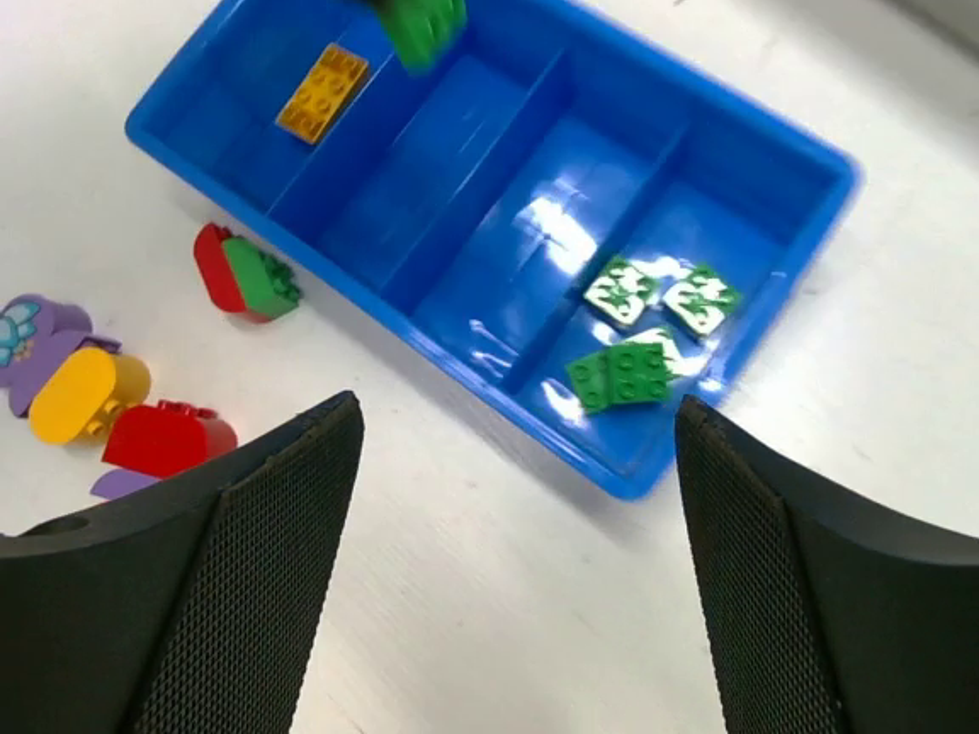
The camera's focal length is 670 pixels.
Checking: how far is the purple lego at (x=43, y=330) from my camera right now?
0.406 m

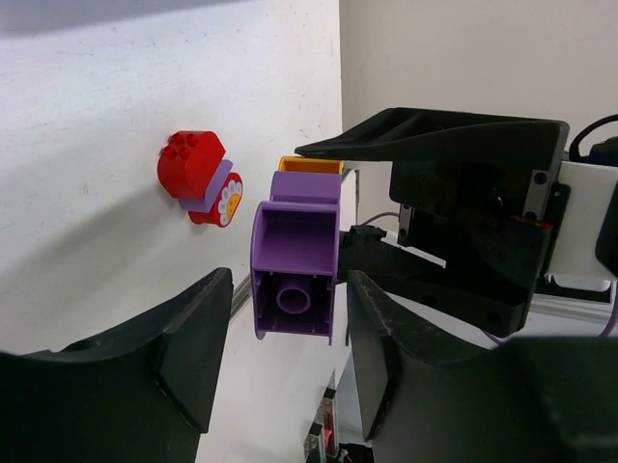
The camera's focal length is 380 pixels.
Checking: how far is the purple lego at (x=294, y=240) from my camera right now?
0.150 m

